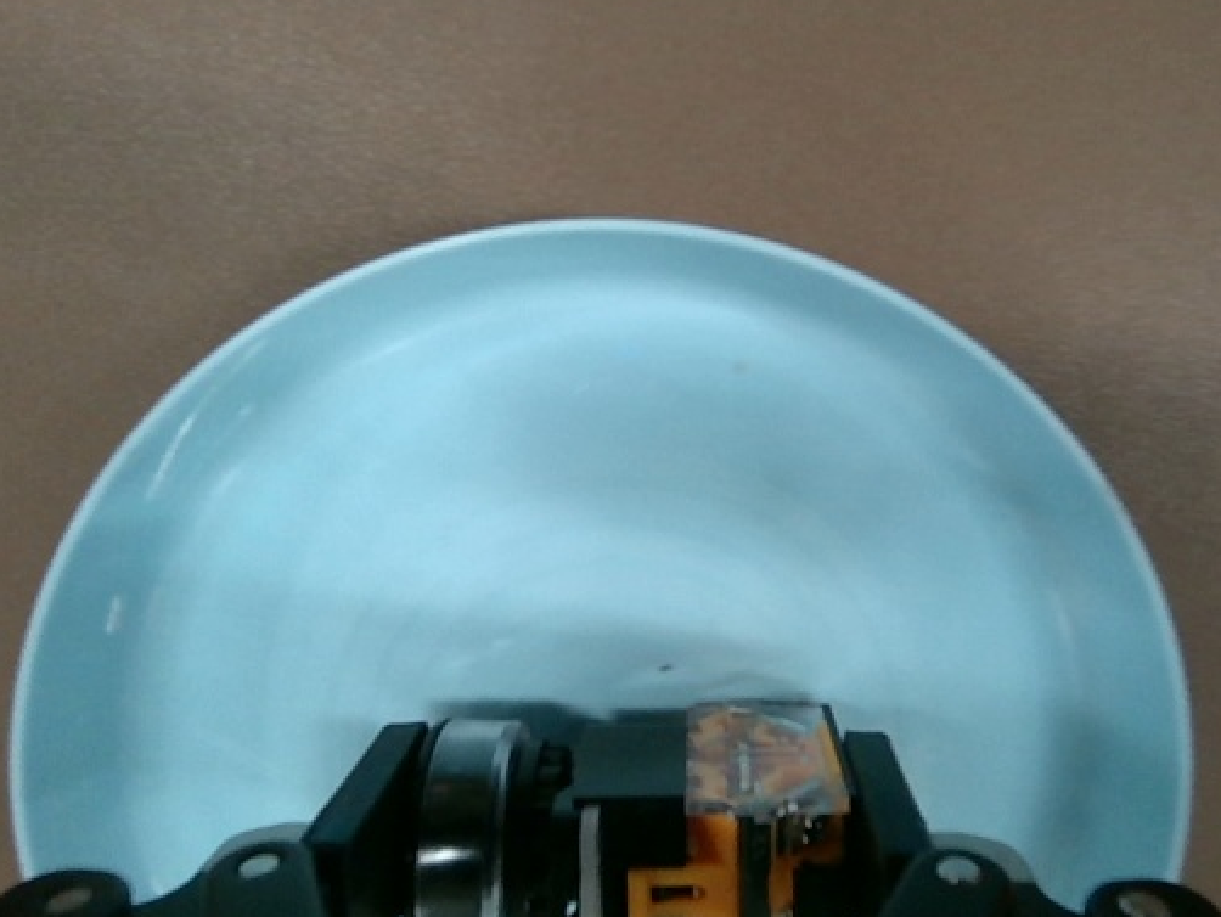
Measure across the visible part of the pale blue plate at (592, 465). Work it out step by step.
Actual span ≈ 16.4 cm
Edges: (58, 557), (1147, 563)
Apparent span = √((1147 - 58)² + (563 - 557)²) = 1089 px
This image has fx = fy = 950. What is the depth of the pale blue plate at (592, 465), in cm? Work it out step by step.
Depth = focal length · actual span / apparent span = 950 · 16.4 / 1089 = 14.3 cm
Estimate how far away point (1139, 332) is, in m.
0.160
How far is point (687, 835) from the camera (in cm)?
12.9
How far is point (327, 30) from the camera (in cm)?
14.6
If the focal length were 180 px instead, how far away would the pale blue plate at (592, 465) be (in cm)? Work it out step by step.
Depth = focal length · actual span / apparent span = 180 · 16.4 / 1089 = 2.7 cm
